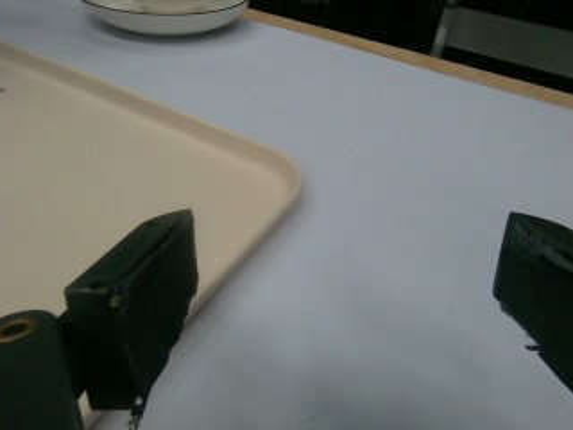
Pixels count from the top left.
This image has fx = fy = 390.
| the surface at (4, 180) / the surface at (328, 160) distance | 7.6 inches |
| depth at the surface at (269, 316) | 6.8 inches |
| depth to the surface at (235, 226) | 8.3 inches |
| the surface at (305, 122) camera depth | 11.7 inches |
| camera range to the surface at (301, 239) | 8.2 inches |
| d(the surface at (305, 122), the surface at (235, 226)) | 4.8 inches |
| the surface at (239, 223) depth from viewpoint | 8.4 inches |
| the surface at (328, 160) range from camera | 10.3 inches |
